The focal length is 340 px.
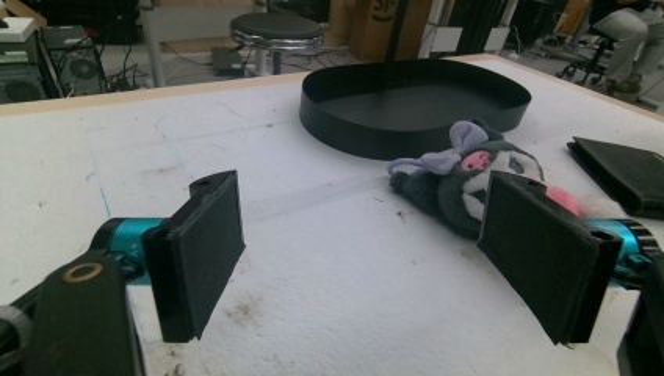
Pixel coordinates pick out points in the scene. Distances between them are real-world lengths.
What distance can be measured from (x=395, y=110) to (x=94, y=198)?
0.974ft

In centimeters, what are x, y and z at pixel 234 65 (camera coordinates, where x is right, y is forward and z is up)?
(-60.1, 207.8, 75.5)

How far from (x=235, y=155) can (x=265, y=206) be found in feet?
0.219

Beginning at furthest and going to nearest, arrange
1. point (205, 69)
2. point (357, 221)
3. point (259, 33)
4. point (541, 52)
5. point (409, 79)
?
1. point (541, 52)
2. point (205, 69)
3. point (259, 33)
4. point (409, 79)
5. point (357, 221)

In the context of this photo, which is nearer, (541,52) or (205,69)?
(205,69)

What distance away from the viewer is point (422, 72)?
464 millimetres

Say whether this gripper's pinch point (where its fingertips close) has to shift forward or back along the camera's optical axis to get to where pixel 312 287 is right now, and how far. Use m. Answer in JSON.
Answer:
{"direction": "forward", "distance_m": 0.072}

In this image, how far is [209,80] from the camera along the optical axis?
6.386ft

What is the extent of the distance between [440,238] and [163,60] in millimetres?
2354

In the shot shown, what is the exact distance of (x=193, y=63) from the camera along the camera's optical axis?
213.4 centimetres

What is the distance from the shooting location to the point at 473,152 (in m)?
0.229

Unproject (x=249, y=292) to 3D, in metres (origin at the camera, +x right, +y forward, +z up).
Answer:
(-0.043, 0.178, -0.055)

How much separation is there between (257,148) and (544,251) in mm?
245

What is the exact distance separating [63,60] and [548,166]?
1.590 metres

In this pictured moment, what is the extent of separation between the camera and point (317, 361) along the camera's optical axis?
15.4 centimetres

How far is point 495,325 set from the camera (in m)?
0.181

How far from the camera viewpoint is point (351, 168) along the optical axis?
28.3 centimetres

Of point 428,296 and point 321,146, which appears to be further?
point 321,146

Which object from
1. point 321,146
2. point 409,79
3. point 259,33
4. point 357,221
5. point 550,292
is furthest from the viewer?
point 259,33

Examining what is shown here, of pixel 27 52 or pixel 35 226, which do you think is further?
pixel 27 52

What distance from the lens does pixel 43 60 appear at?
120.7cm

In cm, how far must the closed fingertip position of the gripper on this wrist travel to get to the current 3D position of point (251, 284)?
9.8

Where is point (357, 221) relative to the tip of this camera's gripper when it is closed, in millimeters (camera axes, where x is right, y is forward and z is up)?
(8, 118, -15)

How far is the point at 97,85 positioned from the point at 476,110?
146.4 cm

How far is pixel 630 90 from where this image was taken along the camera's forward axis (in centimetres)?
273.7

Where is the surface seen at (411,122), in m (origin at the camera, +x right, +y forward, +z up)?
(0.085, 0.365, 0.070)

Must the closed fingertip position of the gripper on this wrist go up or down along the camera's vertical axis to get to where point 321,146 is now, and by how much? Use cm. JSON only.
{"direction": "up", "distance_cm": 4.5}
